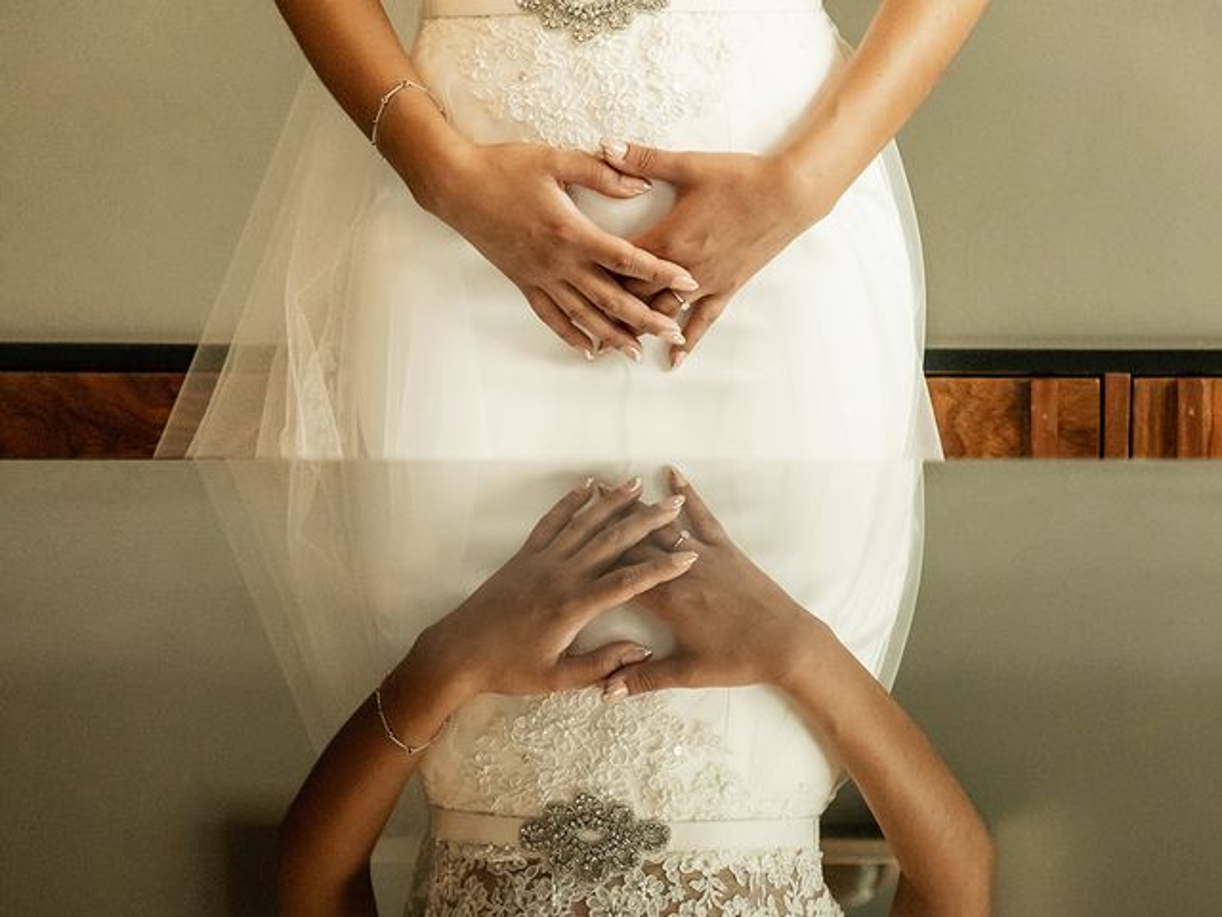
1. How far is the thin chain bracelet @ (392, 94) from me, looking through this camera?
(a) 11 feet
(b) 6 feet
(b)
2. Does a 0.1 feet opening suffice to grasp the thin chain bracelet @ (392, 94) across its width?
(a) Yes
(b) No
(b)
